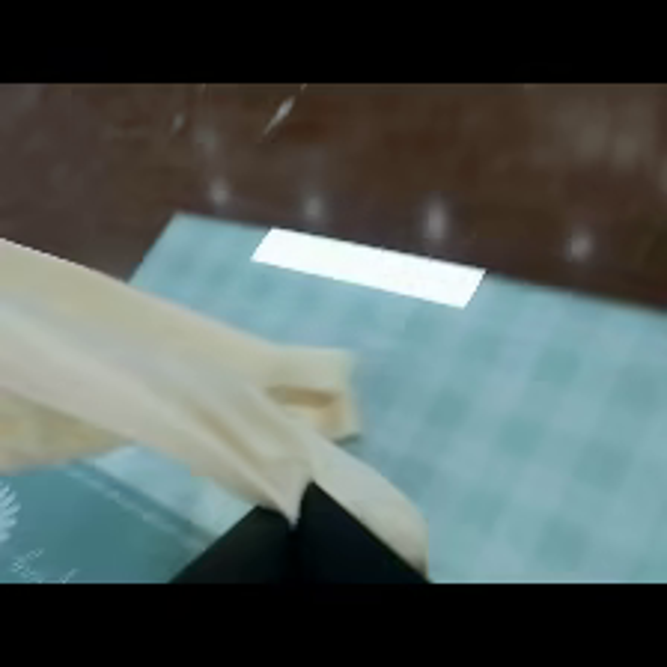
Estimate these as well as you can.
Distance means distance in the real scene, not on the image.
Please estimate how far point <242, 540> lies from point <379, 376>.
578 millimeters

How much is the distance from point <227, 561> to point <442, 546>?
502 millimeters

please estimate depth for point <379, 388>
711 millimeters

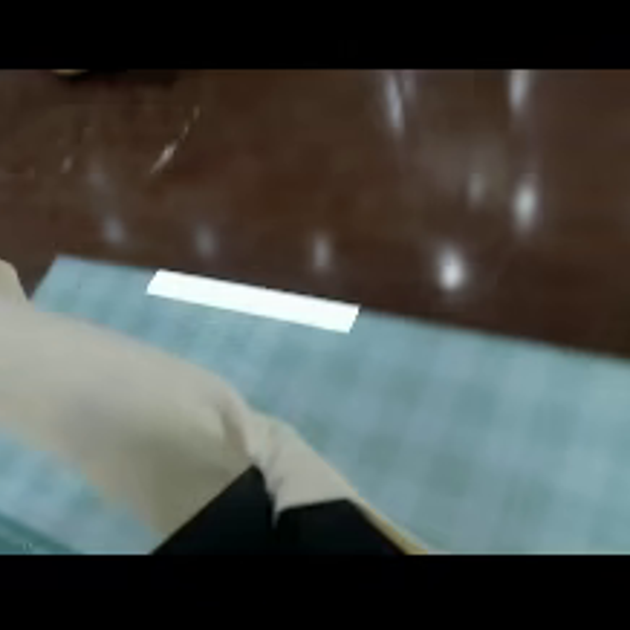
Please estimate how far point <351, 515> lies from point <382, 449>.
561 millimeters

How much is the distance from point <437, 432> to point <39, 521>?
475 millimeters

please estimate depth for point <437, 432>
695 millimeters

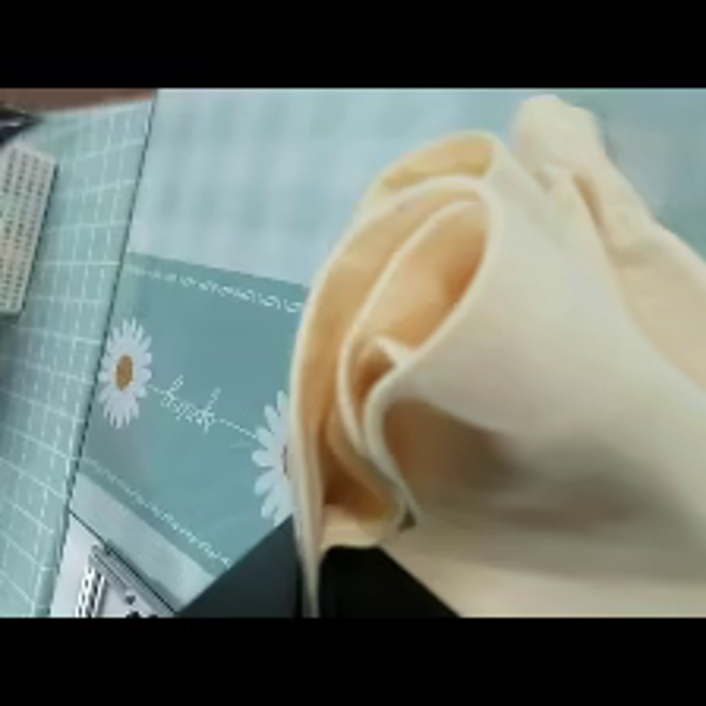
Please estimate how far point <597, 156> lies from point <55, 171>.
847 millimeters

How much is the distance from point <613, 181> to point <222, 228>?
393 millimeters

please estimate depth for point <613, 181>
389 millimeters

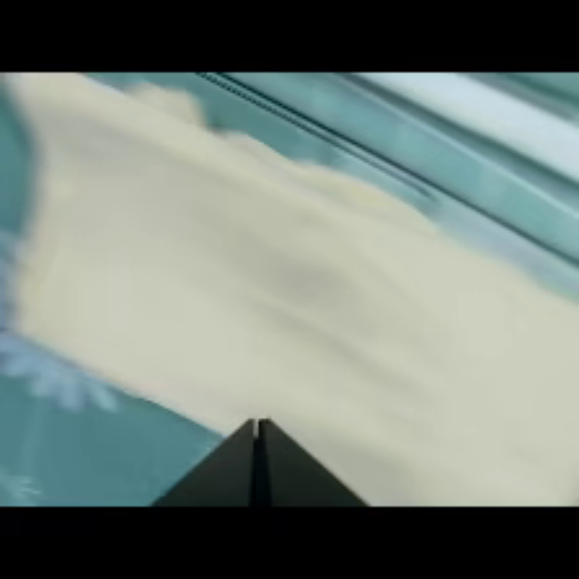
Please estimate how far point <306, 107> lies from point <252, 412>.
205 millimeters

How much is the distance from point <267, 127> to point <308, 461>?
277 millimeters

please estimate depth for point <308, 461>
157 millimeters

